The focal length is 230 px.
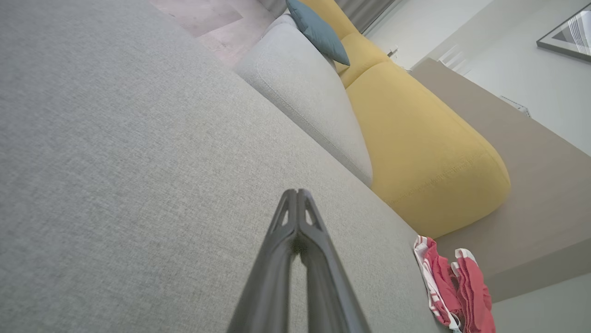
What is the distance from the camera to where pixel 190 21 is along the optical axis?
1.217 m

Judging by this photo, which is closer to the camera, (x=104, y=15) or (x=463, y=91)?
(x=104, y=15)

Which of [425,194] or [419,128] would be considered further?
[419,128]

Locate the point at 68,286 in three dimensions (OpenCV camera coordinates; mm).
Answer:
(-120, 58, 113)

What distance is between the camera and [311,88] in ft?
2.359

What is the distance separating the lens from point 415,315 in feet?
1.081

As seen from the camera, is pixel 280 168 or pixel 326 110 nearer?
pixel 280 168

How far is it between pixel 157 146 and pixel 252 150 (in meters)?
0.109

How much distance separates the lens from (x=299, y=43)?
1.067 m

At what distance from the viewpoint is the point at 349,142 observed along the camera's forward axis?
0.724m

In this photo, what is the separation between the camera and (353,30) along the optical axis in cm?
248.9

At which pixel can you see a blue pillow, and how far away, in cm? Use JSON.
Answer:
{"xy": [318, 30], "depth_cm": 150.0}

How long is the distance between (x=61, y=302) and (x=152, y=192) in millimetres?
79

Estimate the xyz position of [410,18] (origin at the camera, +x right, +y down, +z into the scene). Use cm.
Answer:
(118.0, -163.2, 225.9)

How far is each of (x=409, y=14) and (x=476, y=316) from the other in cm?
291.1

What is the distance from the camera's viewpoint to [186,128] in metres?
0.221

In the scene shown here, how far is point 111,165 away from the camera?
0.155 meters

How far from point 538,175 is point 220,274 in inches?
41.42

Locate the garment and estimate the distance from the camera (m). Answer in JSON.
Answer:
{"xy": [450, 289], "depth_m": 0.411}
